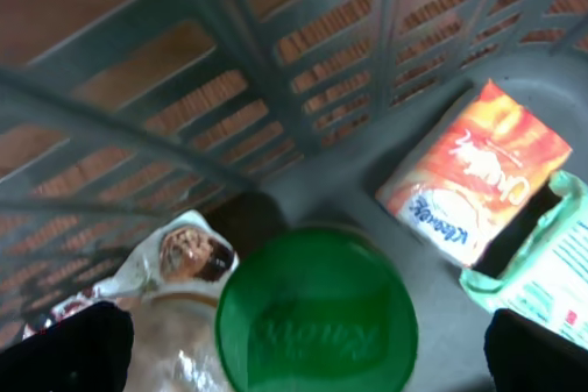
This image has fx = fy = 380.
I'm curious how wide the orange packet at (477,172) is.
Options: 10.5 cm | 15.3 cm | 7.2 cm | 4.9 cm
7.2 cm
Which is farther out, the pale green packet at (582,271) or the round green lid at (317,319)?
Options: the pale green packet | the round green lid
the pale green packet
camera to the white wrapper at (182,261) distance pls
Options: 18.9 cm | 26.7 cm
18.9 cm
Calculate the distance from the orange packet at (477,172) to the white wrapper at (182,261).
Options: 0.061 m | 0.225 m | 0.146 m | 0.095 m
0.146 m
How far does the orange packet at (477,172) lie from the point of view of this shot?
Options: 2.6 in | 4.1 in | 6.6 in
6.6 in
